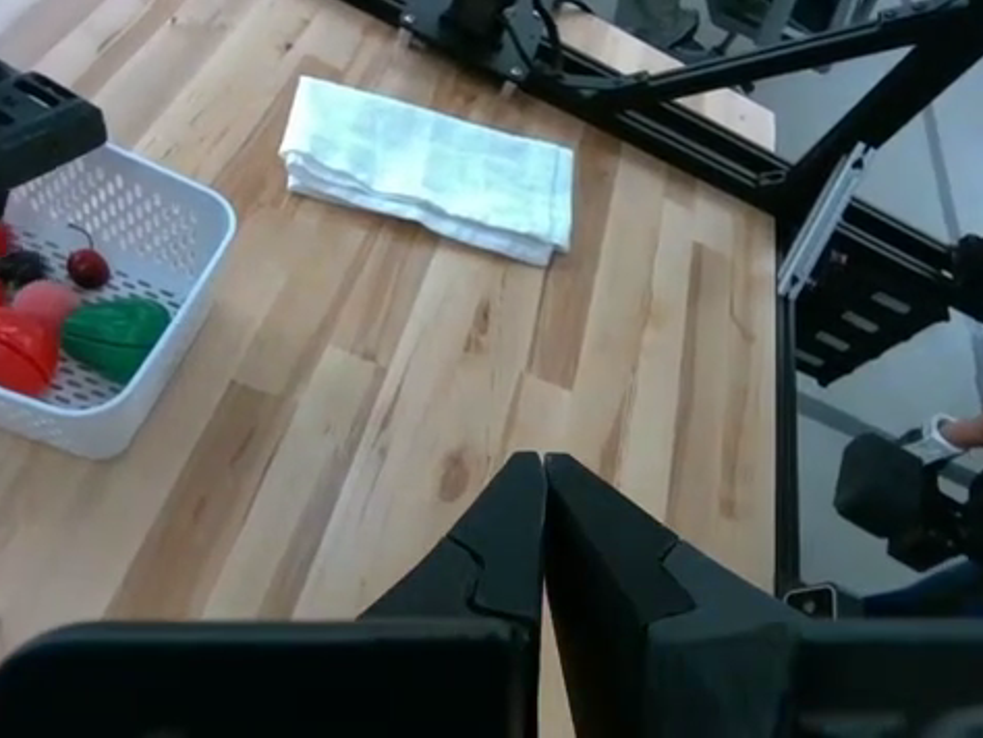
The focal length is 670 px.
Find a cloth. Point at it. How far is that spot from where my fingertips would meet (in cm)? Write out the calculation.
Where the fingertips would meet: at (554, 488), depth ~ 11.0 cm
Cloth: at (388, 158), depth ~ 53.1 cm
Forward = object depth - fingertip depth = 53.1 - 11.0 = 42.1 cm
Right of the fingertips ~ -9.2 cm
Down from the fingertips ~ -18.7 cm
Straight-line distance = sqrt(forward**2 + right**2 + down**2) = sqrt(42.1**2 + (-9.2)**2 + (-18.7)**2) = 47.0 cm
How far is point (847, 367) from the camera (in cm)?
82.3
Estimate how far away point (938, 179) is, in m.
2.58
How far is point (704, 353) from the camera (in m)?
0.57
